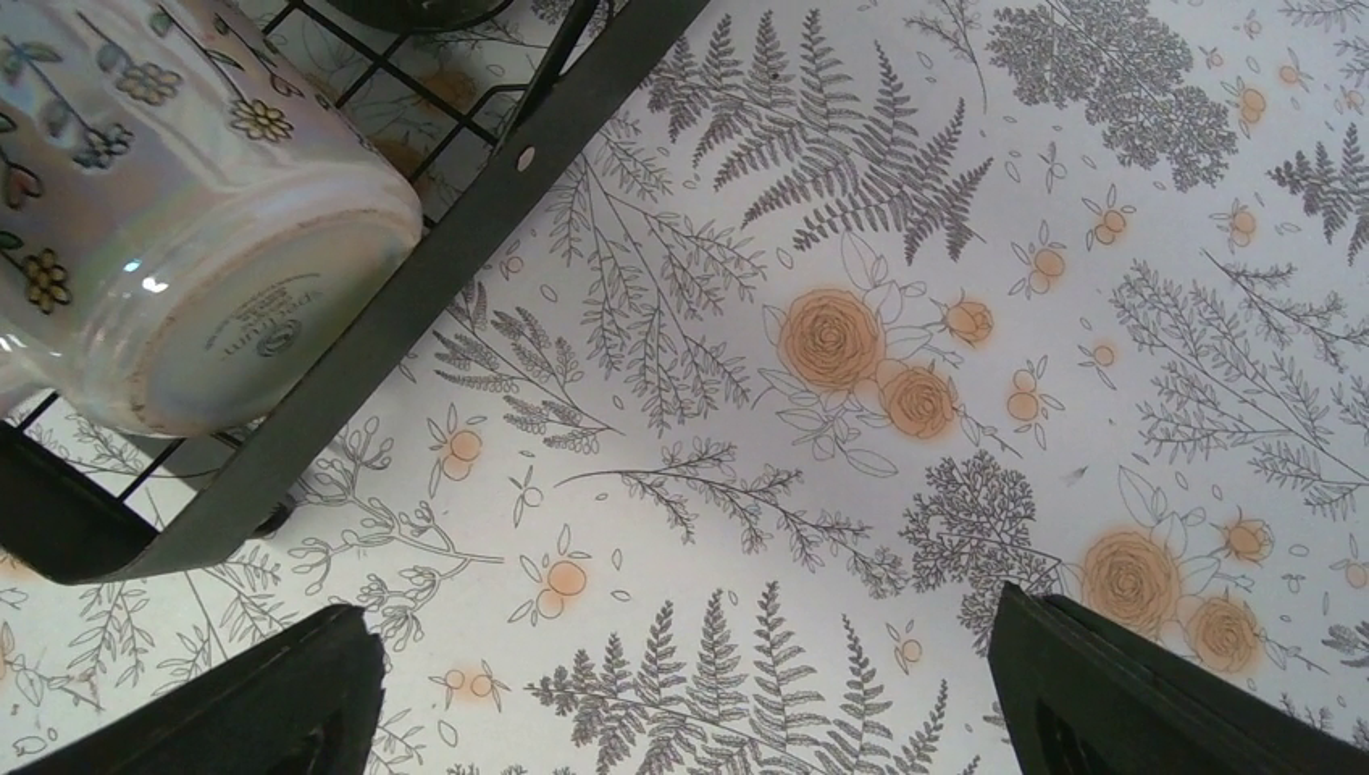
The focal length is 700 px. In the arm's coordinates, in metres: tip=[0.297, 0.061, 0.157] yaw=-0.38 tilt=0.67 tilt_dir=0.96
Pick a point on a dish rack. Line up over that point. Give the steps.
Dish rack: at (73, 532)
Where the gripper would land: (632, 579)
Gap right in the image ~ -0.150 m
Gap up in the image ~ 0.014 m
Image right, in the arm's axes = (cos(yaw), sin(yaw)) = (cos(-0.38), sin(-0.38)) = (0.929, -0.371)
Image up, in the arm's axes = (-sin(yaw), cos(yaw)) = (0.371, 0.929)
Move = gap right * image right + gap up * image up = -0.150 * (0.929, -0.371) + 0.014 * (0.371, 0.929) = (-0.134, 0.069) m
New position = tip + move = (0.297, 0.061) + (-0.134, 0.069) = (0.163, 0.130) m
Distance to move = sqrt((-0.134)**2 + 0.069**2) = 0.151 m
Already lined up (within 0.02 m)? 0.151 >= 0.02, so no
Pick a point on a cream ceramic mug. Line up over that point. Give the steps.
Cream ceramic mug: at (212, 217)
Where the gripper would land: (632, 579)
Gap right in the image ~ -0.094 m
Gap up in the image ~ 0.077 m
Image right, in the arm's axes = (cos(yaw), sin(yaw)) = (cos(-0.38), sin(-0.38)) = (0.929, -0.371)
Image up, in the arm's axes = (-sin(yaw), cos(yaw)) = (0.371, 0.929)
Move = gap right * image right + gap up * image up = -0.094 * (0.929, -0.371) + 0.077 * (0.371, 0.929) = (-0.059, 0.106) m
New position = tip + move = (0.297, 0.061) + (-0.059, 0.106) = (0.238, 0.167) m
Distance to move = sqrt((-0.059)**2 + 0.106**2) = 0.121 m
Already lined up (within 0.02 m)? 0.121 >= 0.02, so no
